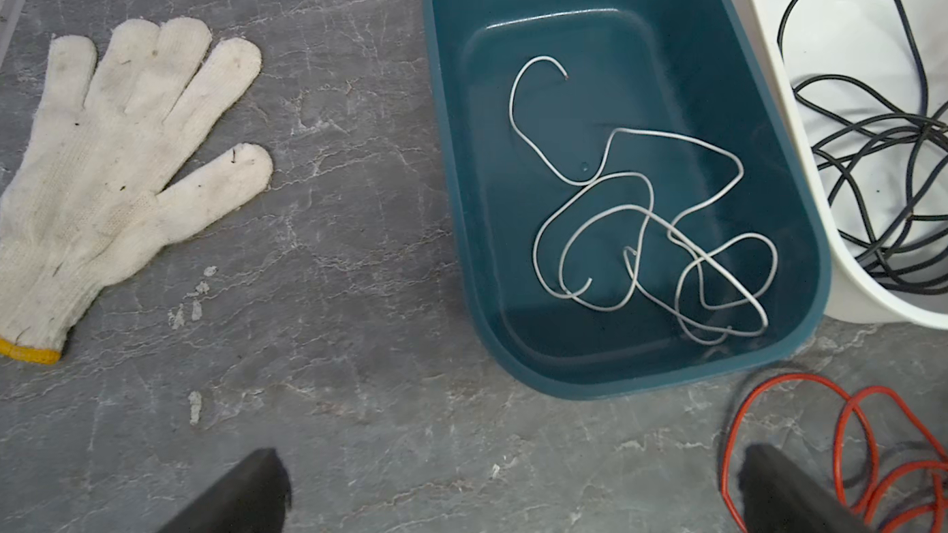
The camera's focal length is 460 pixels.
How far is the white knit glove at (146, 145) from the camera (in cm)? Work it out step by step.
Real size: about 19.1 cm
Endpoints: (78, 318), (196, 20)
Size in the image = sqrt((196 - 78)^2 + (318 - 20)^2) = 321 px
Depth = focal length * real size / size in the image = 460 * 19.1 / 321 = 27.4 cm
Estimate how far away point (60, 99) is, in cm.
29.5
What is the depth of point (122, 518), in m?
0.23
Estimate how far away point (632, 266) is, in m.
0.26
